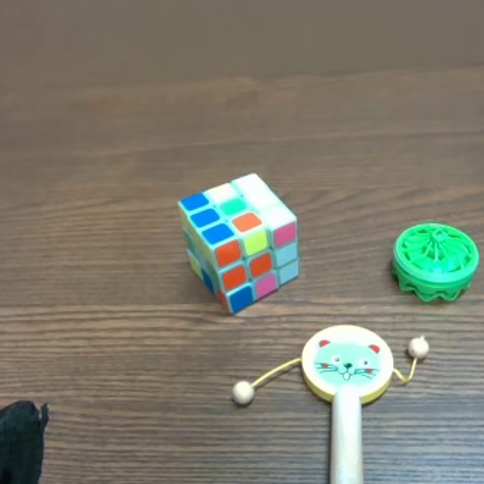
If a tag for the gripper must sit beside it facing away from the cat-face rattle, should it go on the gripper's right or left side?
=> left
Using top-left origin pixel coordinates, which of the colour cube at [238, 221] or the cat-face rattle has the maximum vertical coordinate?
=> the cat-face rattle
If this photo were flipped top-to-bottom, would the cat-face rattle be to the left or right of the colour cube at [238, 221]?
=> right
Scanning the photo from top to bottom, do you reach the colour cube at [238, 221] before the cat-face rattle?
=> yes
